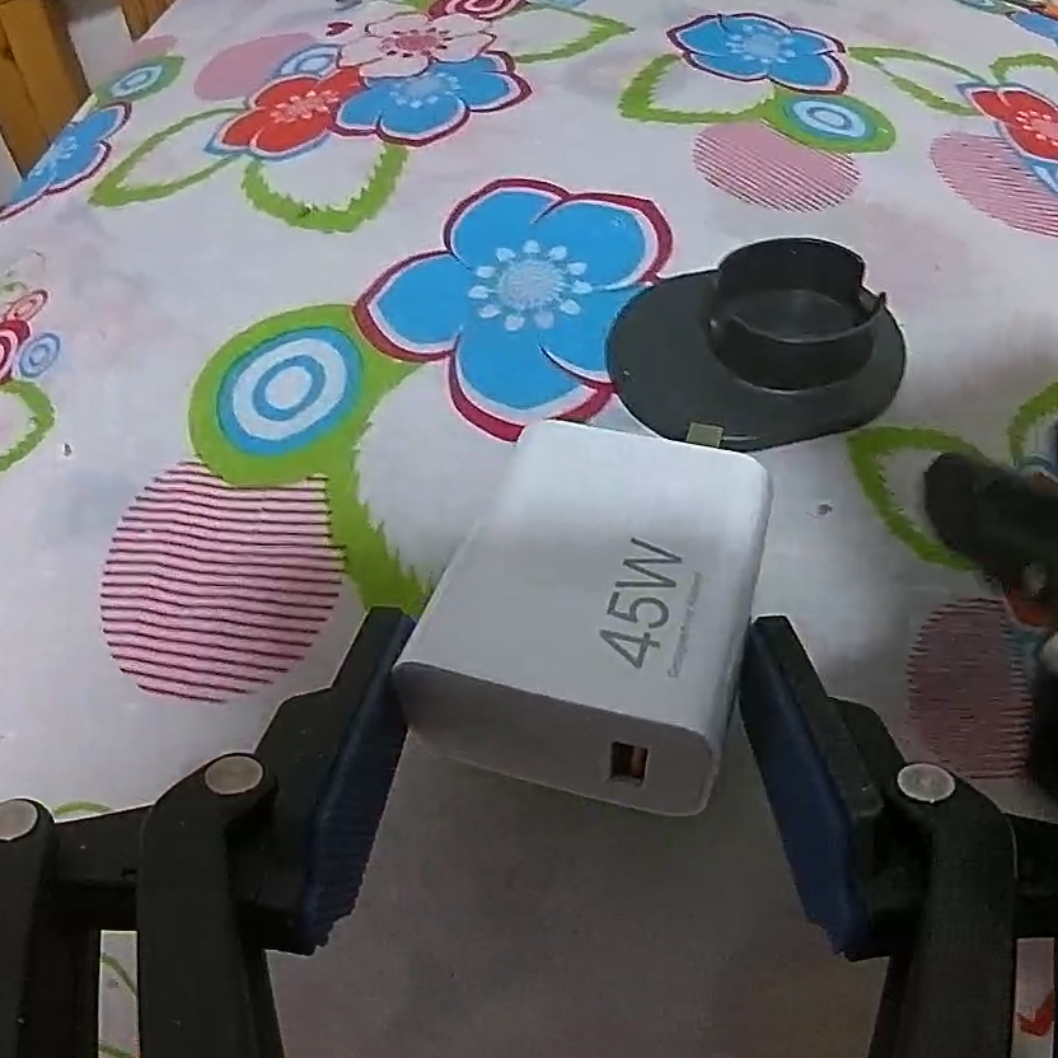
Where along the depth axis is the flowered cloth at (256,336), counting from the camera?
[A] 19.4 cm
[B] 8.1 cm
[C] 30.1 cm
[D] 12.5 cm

A

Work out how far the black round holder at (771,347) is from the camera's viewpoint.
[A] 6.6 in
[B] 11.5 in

A

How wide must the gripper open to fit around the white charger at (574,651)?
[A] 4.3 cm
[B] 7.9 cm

A

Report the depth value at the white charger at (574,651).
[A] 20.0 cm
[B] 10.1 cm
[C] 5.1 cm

B

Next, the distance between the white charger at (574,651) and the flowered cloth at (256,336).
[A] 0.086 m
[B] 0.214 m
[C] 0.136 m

C

